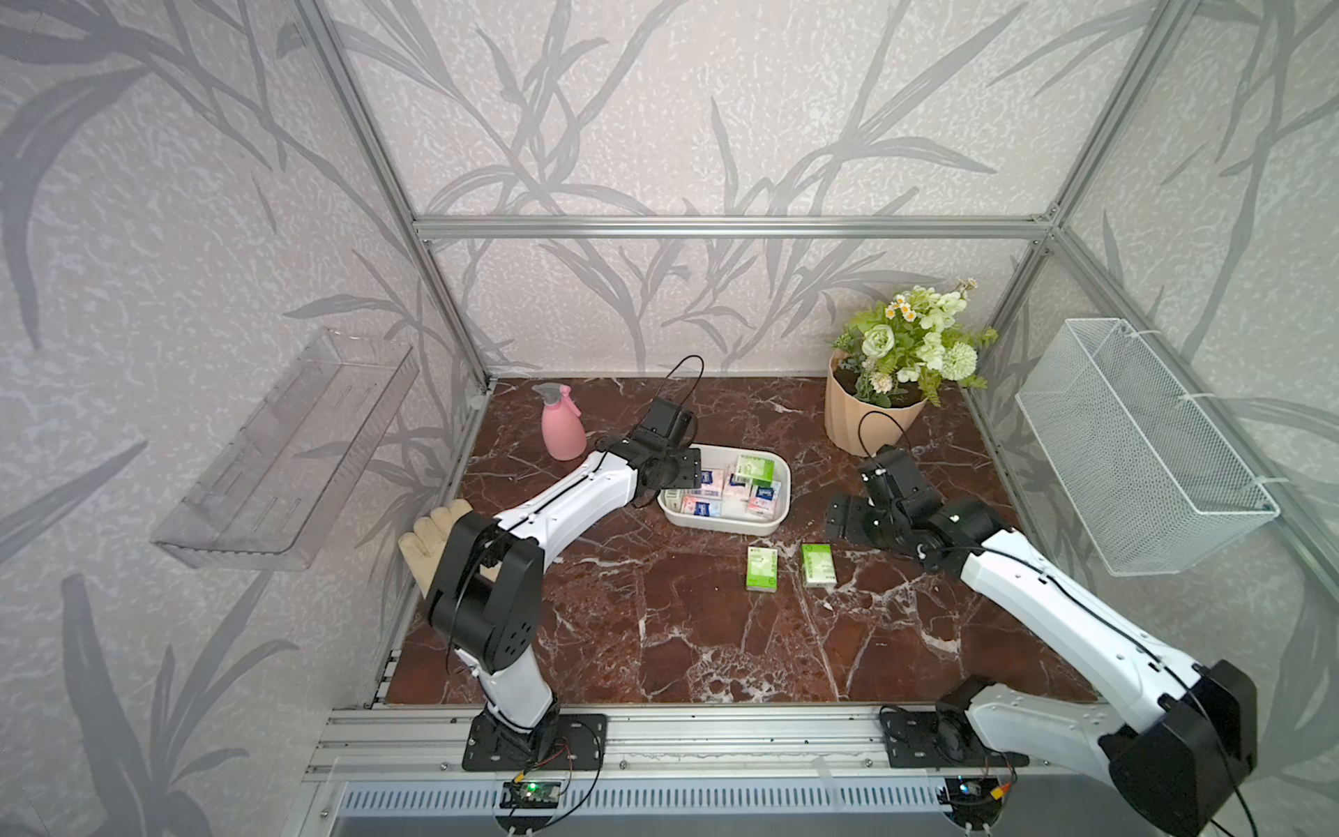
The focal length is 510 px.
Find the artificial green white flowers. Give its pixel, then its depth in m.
(893, 344), 0.897 m
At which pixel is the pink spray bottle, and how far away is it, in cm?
(564, 436), 104.7 cm
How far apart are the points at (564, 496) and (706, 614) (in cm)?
44.1
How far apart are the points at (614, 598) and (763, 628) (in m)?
0.258
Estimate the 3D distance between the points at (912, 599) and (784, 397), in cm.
50.2
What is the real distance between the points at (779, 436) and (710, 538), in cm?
28.4
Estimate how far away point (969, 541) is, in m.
0.527
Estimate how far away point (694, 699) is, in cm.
78.8
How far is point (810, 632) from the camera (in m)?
0.855
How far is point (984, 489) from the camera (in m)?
1.035
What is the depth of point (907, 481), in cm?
60.2
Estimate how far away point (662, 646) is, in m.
0.839
